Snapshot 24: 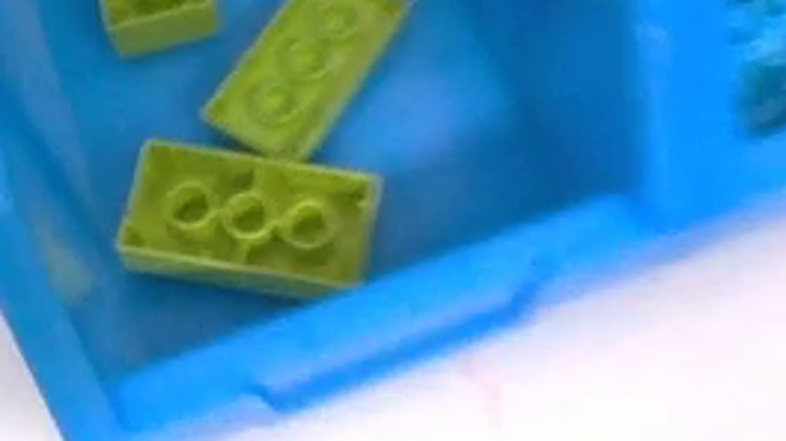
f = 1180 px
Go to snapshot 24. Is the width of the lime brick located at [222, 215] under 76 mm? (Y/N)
Y.
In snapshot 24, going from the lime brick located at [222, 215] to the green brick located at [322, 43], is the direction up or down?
up
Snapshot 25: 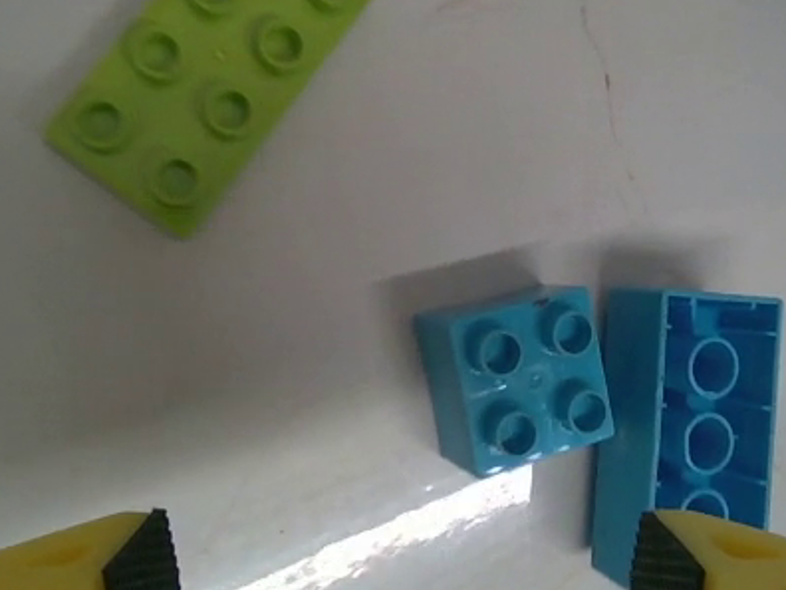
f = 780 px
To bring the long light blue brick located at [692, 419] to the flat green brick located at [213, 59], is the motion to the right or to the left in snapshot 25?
left
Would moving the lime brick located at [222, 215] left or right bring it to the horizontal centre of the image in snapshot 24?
right
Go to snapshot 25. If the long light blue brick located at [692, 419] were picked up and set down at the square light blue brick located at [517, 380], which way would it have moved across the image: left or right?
left
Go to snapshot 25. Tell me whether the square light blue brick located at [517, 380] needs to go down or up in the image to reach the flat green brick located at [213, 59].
up
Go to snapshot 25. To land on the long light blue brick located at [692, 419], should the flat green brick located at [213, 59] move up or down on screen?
down
